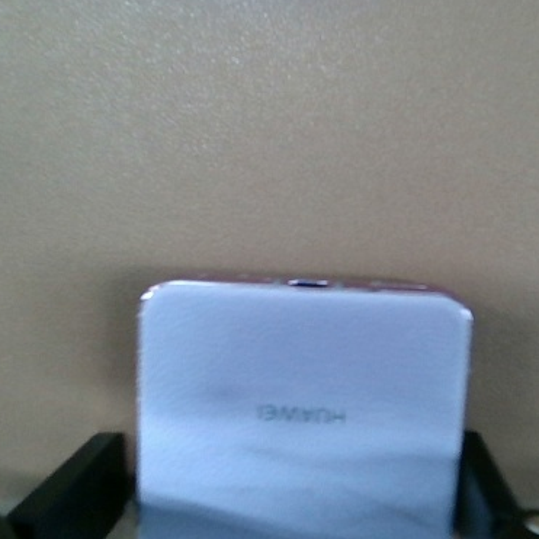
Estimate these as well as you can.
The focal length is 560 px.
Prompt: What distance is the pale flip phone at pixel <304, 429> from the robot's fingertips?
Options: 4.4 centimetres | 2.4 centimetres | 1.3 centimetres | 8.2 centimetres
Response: 4.4 centimetres

